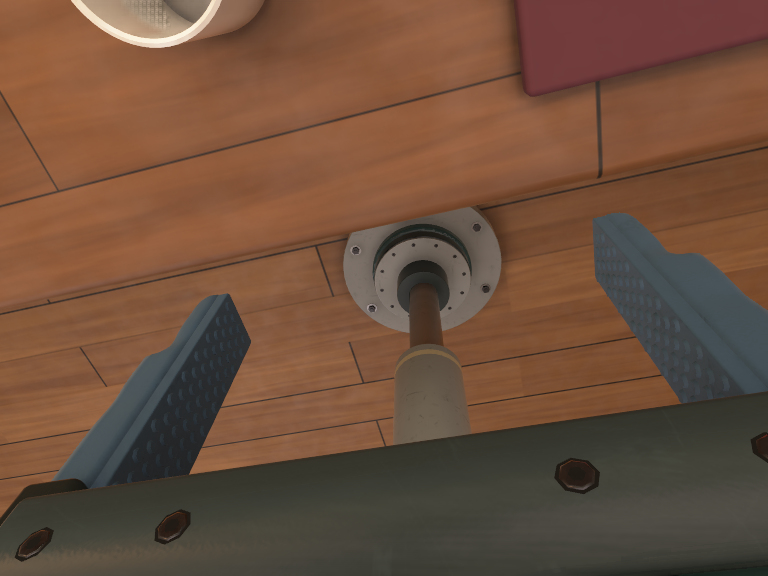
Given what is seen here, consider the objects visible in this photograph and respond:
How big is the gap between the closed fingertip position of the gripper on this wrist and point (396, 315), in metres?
1.107

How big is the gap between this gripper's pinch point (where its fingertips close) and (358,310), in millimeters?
1160

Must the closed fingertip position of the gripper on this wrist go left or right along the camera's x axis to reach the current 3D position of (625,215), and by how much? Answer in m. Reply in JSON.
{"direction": "right", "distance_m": 0.058}

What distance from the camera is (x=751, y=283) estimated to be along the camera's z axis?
1226 mm

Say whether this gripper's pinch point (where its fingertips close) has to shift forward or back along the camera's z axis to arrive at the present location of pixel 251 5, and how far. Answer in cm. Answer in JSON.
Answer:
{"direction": "forward", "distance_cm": 13.7}

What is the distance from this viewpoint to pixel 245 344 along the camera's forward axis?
0.161 meters

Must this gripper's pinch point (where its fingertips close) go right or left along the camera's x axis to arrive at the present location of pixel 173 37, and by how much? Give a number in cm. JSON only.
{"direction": "left", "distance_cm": 11.1}

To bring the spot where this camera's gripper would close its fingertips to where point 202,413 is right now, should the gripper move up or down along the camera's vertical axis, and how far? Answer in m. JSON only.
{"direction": "down", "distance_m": 0.034}

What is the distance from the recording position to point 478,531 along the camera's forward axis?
2.08 inches

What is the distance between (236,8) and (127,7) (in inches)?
2.42

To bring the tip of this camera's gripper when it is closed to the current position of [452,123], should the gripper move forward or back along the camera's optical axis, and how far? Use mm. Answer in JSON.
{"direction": "forward", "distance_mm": 197}

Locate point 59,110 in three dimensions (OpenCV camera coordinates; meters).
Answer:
(-0.234, -0.128, 0.356)

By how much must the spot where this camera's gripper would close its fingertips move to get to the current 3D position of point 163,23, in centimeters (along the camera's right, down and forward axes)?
(-13.6, -15.3, 13.5)

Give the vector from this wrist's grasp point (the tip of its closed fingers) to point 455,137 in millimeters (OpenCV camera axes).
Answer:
(44, -107, 202)

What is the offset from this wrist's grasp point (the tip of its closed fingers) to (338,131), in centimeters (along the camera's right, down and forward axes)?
(-4.0, -11.2, 20.3)

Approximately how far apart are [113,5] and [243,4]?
6.6cm

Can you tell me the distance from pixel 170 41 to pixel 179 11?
9.6 cm

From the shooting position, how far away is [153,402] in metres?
0.113

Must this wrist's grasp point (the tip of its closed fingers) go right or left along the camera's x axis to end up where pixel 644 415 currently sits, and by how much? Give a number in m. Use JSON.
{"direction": "right", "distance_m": 0.025}

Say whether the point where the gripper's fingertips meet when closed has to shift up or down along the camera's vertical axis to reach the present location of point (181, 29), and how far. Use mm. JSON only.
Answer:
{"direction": "up", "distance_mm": 151}
